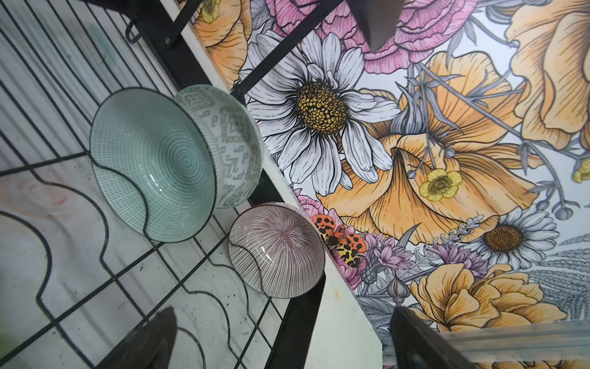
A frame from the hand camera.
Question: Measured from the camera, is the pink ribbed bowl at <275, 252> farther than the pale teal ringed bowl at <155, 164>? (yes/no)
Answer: Yes.

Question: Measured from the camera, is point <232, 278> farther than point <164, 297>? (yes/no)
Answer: Yes.

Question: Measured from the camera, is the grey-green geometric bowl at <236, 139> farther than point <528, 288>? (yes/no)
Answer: No.

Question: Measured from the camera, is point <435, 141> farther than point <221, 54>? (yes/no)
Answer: No.

